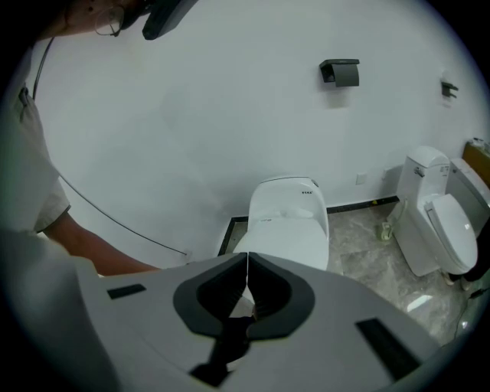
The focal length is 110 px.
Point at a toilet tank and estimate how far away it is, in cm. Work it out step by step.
Position in the image: (285, 205)
Endpoints: (250, 201), (325, 207)
Size in the image = sqrt((325 - 250)^2 + (207 - 201)^2) = 75 px
Actual size ≈ 37.8 cm
Depth = focal length * actual size / size in the image = 110 * 37.8 / 75 = 55.4 cm
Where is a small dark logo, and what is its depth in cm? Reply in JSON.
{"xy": [307, 192], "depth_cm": 49.9}
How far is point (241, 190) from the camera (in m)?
0.983
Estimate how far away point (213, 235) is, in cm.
100.9
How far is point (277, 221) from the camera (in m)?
0.582
